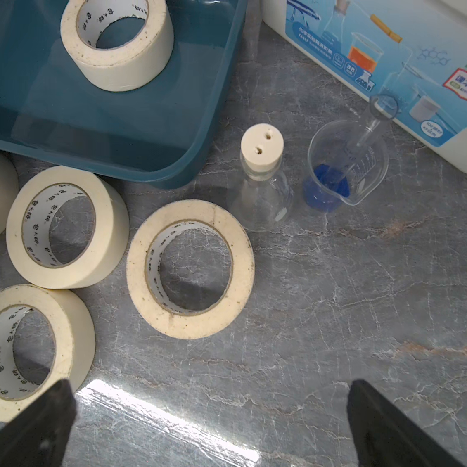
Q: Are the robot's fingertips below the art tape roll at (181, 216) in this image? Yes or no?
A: Yes.
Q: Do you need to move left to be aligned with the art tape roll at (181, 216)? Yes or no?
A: Yes
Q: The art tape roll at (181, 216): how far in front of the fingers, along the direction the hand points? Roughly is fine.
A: 18 centimetres forward.
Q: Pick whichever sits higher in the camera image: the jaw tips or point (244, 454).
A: The jaw tips.
